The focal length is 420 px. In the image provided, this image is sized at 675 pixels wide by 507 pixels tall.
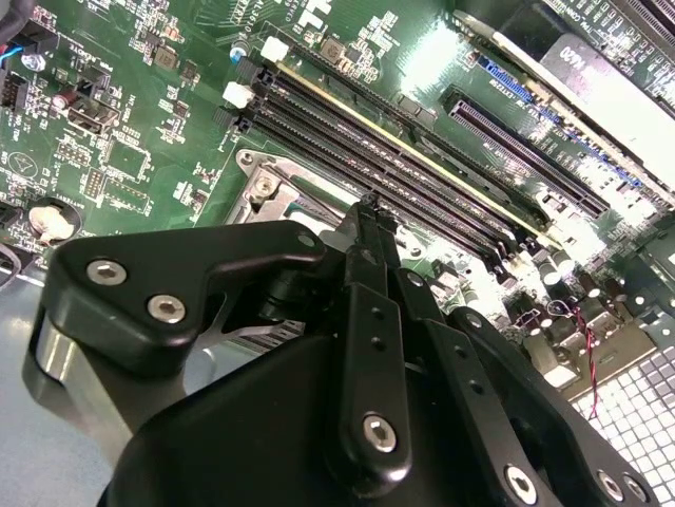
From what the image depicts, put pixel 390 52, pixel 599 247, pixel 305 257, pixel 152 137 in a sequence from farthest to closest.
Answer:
pixel 599 247
pixel 152 137
pixel 390 52
pixel 305 257

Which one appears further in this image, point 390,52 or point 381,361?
point 390,52

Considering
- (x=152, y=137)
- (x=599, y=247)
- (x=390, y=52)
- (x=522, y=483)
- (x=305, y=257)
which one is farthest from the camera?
(x=599, y=247)

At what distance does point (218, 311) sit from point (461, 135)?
0.428 feet

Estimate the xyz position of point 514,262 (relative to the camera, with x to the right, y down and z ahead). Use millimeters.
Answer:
(84, 5, 197)

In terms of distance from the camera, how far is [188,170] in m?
0.187

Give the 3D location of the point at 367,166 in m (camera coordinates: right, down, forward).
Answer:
(0.014, -0.037, 0.180)

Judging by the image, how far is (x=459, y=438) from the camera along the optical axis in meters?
0.073

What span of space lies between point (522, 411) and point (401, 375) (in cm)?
3.8

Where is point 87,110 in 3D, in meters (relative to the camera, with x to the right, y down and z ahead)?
(-0.098, -0.055, 0.162)

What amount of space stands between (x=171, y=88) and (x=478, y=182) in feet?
0.421

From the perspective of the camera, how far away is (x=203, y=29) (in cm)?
15.3

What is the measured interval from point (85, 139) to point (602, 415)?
28.0 cm

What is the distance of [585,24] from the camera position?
0.494ft

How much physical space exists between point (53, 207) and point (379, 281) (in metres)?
0.167

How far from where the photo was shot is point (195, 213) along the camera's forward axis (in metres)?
0.201

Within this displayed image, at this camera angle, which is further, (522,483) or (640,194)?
(640,194)

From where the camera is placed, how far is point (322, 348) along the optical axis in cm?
8.6

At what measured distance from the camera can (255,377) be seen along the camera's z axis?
0.072 metres

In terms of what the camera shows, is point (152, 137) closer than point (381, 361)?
No

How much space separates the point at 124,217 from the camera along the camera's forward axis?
20.2 cm

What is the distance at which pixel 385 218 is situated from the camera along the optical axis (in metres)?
0.152

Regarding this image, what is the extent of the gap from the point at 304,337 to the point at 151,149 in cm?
13.5
